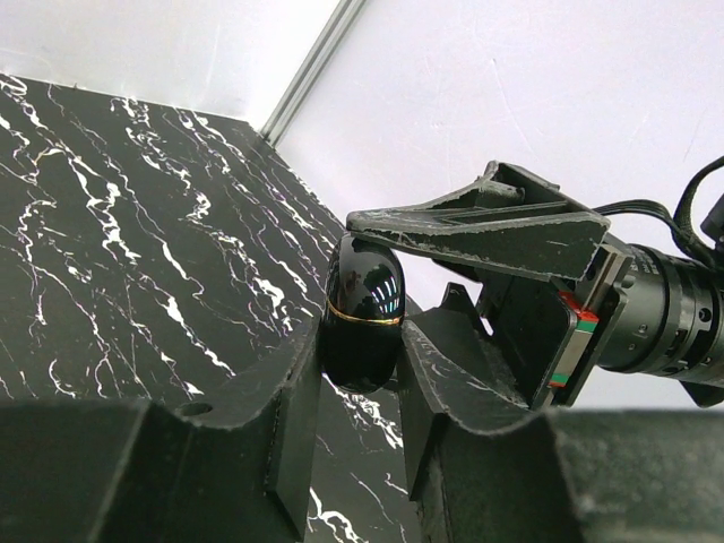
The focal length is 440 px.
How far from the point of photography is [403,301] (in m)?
0.13

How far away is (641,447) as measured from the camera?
32mm

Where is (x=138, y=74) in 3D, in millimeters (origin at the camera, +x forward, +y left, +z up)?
(585, 302, 270)

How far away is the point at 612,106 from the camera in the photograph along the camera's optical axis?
596 millimetres

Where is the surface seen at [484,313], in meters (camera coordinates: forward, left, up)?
(0.230, -0.063, -0.020)

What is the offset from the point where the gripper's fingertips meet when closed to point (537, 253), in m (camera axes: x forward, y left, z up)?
(-0.011, -0.057, 0.026)

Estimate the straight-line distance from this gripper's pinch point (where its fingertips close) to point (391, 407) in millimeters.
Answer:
359

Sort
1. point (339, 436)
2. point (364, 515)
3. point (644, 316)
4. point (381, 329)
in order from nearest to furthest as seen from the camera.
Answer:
point (381, 329) → point (644, 316) → point (364, 515) → point (339, 436)

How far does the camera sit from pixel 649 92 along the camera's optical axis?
1.883 feet

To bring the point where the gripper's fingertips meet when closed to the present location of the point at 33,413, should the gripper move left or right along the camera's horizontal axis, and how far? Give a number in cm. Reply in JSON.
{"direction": "left", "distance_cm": 2.3}

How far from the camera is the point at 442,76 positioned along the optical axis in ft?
2.28

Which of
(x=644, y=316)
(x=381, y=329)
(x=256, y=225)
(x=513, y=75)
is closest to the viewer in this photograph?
(x=381, y=329)

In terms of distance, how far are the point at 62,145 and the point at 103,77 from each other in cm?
15.8

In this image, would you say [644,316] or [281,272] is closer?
[644,316]

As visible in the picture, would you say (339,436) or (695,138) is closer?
(339,436)

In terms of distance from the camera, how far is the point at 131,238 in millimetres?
421

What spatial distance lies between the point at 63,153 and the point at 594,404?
0.78m

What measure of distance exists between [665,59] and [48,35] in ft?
2.43

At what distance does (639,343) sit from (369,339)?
0.417 feet

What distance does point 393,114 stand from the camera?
2.435ft

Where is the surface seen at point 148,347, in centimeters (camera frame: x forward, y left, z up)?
(35.0, 17.1, -5.8)

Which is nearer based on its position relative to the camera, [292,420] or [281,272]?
[292,420]

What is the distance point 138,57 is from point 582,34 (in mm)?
594

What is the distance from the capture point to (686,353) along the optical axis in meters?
0.18

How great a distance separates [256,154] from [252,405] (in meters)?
0.70

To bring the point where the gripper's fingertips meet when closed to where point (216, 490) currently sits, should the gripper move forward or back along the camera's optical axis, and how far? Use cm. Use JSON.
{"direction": "back", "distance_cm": 9.9}

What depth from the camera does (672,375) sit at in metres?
0.19
